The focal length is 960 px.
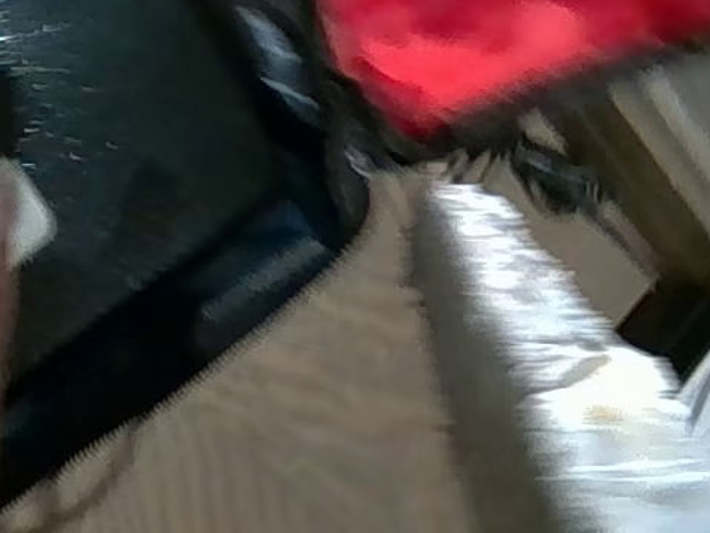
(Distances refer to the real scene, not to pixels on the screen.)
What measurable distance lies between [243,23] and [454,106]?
0.222ft

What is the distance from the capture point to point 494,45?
0.29 metres

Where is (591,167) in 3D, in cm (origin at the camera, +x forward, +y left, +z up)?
(54.6, -11.9, 5.2)

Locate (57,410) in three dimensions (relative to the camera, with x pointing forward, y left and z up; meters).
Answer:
(0.272, 0.087, -0.042)

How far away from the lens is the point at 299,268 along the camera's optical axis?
0.29 metres

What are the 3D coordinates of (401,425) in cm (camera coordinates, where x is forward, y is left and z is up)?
(54.7, -2.2, -8.7)

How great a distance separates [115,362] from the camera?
0.906 ft

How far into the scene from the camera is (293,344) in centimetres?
50.4

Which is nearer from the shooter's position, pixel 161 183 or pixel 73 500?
pixel 161 183

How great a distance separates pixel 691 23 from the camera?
0.929 ft

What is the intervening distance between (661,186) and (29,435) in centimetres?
36.3

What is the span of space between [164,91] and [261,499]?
0.29 meters

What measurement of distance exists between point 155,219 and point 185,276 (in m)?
0.02

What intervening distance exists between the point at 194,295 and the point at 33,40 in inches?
3.43

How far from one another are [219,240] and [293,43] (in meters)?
0.06

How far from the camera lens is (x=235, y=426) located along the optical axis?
1.615ft

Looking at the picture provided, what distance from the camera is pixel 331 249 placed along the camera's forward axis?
29.1 centimetres

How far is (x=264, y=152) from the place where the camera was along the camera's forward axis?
0.985ft

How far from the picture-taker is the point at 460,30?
11.39 inches
